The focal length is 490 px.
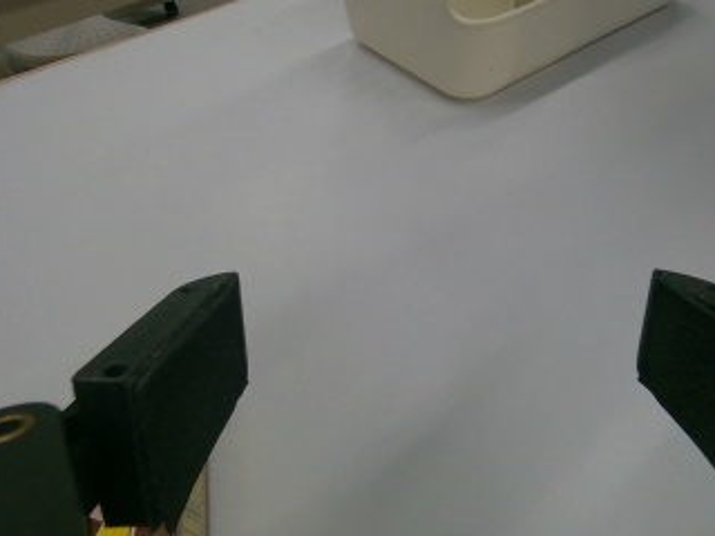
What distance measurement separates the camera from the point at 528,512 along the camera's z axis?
13.8cm

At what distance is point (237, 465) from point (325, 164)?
0.155 metres

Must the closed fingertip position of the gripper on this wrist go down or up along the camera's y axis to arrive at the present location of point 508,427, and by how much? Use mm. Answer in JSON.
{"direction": "down", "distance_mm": 45}

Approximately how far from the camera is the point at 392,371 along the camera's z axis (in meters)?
0.174

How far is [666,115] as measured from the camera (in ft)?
0.810

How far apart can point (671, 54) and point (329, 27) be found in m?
0.233

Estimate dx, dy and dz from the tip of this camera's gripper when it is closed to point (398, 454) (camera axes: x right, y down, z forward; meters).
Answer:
(-0.004, 0.052, 0.042)

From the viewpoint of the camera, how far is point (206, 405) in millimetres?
81

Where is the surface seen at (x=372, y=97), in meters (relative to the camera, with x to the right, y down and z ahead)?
(0.009, -0.103, 0.293)

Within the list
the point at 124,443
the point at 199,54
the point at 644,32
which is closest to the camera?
the point at 124,443

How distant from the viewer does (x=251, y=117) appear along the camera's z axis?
296mm

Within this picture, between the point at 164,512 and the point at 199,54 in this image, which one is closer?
the point at 164,512

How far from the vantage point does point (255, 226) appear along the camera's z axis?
233mm

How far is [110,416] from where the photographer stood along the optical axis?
6.4cm

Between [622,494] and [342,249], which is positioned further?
[342,249]

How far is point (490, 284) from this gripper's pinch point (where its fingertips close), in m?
0.087

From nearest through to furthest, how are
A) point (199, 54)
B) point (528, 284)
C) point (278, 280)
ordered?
point (528, 284), point (278, 280), point (199, 54)

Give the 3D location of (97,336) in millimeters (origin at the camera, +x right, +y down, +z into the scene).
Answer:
(-105, 28, 203)

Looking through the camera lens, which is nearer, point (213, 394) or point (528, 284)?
point (213, 394)

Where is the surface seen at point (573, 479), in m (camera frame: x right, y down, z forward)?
(0.065, 0.064, 0.142)

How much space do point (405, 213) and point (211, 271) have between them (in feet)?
0.298

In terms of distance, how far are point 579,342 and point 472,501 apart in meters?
0.069

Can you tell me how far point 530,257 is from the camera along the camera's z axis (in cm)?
19.8

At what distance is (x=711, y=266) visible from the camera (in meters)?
0.182

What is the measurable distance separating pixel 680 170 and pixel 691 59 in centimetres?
11.2

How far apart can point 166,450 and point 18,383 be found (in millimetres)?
162

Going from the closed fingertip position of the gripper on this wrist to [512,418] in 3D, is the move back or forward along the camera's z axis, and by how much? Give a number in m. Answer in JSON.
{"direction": "forward", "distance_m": 0.044}
